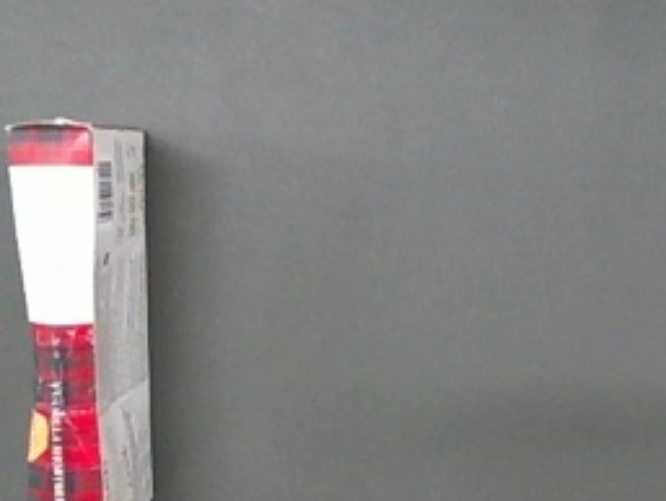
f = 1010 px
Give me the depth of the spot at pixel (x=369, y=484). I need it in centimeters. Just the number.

55.8

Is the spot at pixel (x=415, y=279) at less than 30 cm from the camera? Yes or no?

no

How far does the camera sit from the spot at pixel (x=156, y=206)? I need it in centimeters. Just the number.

54.7

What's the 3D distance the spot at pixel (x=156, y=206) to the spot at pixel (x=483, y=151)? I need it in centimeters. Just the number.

17.6

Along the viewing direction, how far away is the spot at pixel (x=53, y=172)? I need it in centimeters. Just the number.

45.0

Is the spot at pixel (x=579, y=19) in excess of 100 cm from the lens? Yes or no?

no

